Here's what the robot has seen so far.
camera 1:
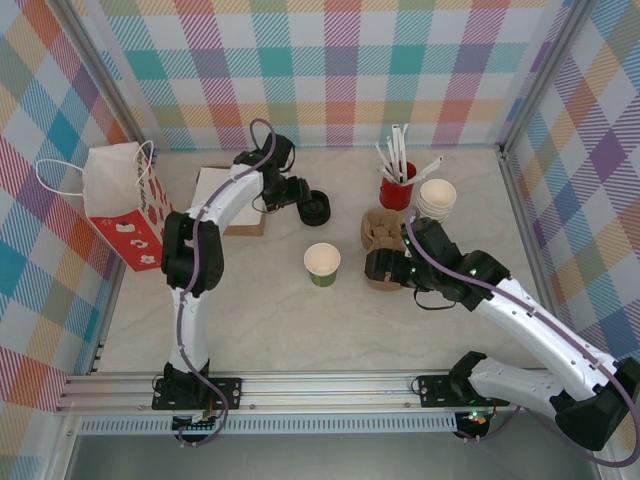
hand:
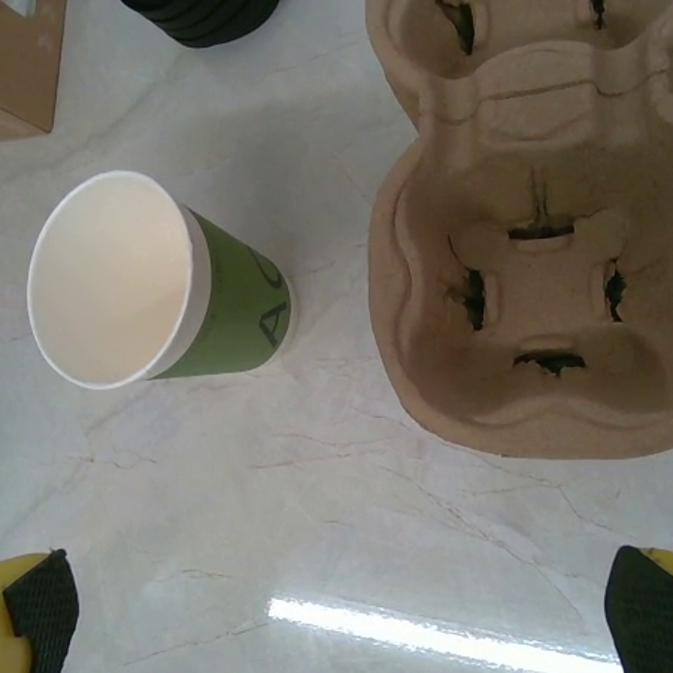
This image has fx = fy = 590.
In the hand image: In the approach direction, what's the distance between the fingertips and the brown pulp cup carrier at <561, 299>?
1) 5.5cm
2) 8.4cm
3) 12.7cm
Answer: 3
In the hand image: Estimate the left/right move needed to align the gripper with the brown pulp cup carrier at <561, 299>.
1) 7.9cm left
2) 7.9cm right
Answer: 2
